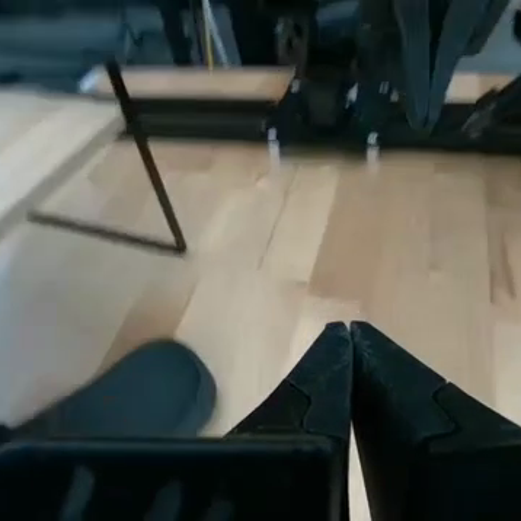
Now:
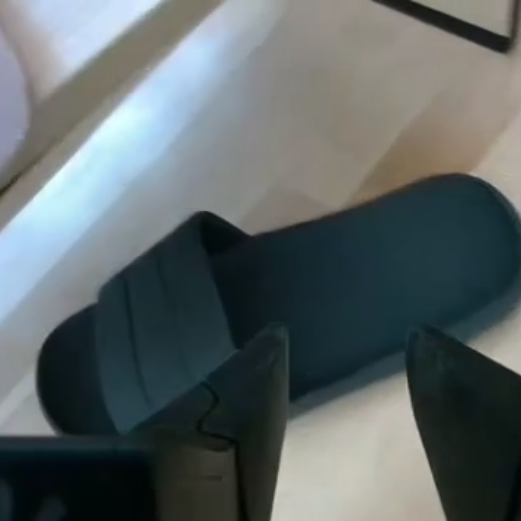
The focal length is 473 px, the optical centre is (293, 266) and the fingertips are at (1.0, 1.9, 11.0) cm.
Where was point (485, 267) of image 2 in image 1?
[183, 393]
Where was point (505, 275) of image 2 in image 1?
[193, 393]
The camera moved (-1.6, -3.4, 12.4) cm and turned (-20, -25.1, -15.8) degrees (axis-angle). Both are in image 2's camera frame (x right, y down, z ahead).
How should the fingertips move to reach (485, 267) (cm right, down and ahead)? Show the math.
Same point in image 1: (183, 393)
Lens distortion: small
With the camera's turn undone = (183, 393) rotated by (20, 25.1, 15.8) degrees = (387, 219)
Disparity in x = 387 − 485 = -98 px
Pixels from centre = 387 − 293 = 94 px
Depth = (focal length × move right − pixels from centre × move ahead) / disparity = (473 × (-1.6) − 94 × 12.4) / (-98) = (-756.8 − 1165.6) / (-98) = -1922.4 / (-98) = 19.6 cm
Right of the camera = (x − centre x) × depth / focal length = (485 − 293) × 19.6 / 473 = 8.0 cm
Down from the camera = (y − centre y) × depth / focal length = (267 − 266) × 19.6 / 473 = 0.0 cm
Offset = (right, down, depth) − fingertips = (8.0, 0.0, 19.6) − (1.0, 1.9, 11.0) = (7.0, -1.9, 8.6) cm
Would the fingertips close on that exact spot? no
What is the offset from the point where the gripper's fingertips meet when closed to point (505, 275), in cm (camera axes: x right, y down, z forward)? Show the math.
Same point in image 1: (193, 393)
Lens distortion: small
With the camera's turn undone = (193, 393) rotated by (20, 25.1, 15.8) degrees = (396, 222)
Disparity in x = 396 − 505 = -109 px
Pixels from centre = 396 − 293 = 103 px
Depth = (focal length × move right − pixels from centre × move ahead) / disparity = (473 × (-1.6) − 103 × 12.4) / (-109) = (-756.8 − 1277.2) / (-109) = -2034 / (-109) = 18.7 cm
Right of the camera = (x − centre x) × depth / focal length = (505 − 293) × 18.7 / 473 = 8.4 cm
Down from the camera = (y − centre y) × depth / focal length = (275 − 266) × 18.7 / 473 = 0.4 cm
Offset = (right, down, depth) − fingertips = (8.4, 0.4, 18.7) − (1.0, 1.9, 11.0) = (7.4, -1.5, 7.7) cm
Would the fingertips close on that exact spot? no
